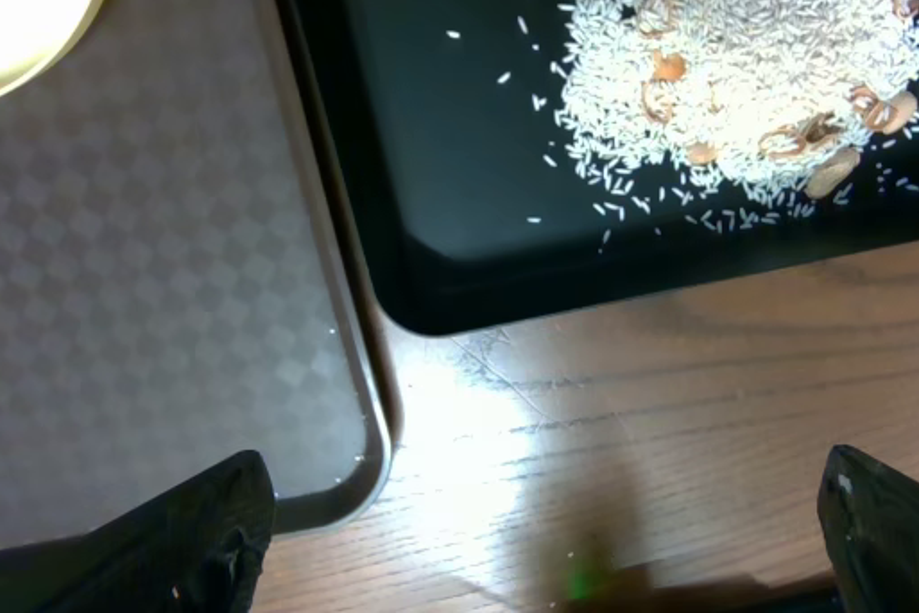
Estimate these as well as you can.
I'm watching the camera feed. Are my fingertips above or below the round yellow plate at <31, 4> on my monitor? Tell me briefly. The fingertips appear below the round yellow plate at <31, 4> in the image.
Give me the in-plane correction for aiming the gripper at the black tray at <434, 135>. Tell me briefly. 0.045 metres left and 0.026 metres up should do it.
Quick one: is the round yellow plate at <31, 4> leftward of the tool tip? Yes.
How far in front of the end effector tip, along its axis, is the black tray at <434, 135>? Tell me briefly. 0.190 metres in the pointing direction.
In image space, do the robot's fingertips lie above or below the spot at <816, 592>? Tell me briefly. In the picture, the robot's fingertips are above the spot at <816, 592>.
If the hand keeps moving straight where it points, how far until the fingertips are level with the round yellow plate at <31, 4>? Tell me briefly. About 0.187 metres, forward only.
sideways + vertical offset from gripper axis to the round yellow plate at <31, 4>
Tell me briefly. The gripper should go 0.205 metres left and 0.078 metres up.
